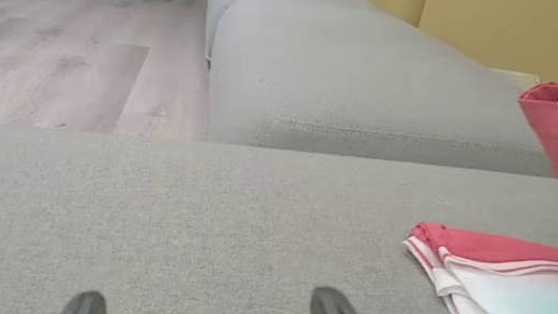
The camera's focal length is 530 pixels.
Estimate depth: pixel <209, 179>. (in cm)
~41.1 cm
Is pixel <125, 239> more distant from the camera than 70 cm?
no
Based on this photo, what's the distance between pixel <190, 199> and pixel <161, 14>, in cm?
~311.5 cm
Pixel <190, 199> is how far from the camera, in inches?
~14.7 in
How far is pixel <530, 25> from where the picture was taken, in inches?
~47.2 in
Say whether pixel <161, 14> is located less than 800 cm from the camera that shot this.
yes
